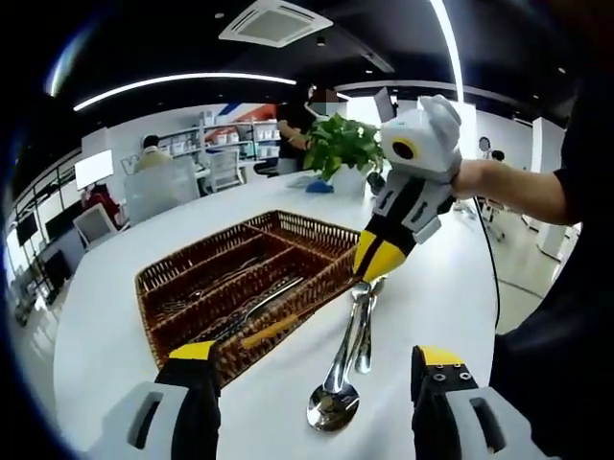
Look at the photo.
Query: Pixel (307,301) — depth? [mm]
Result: approximately 242 mm
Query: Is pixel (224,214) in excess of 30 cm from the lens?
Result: yes
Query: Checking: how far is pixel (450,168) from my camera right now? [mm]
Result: approximately 152 mm
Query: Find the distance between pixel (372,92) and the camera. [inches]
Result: approximately 152.1 in
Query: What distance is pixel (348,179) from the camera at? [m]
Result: approximately 0.740 m
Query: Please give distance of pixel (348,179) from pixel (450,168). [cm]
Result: approximately 61.5 cm
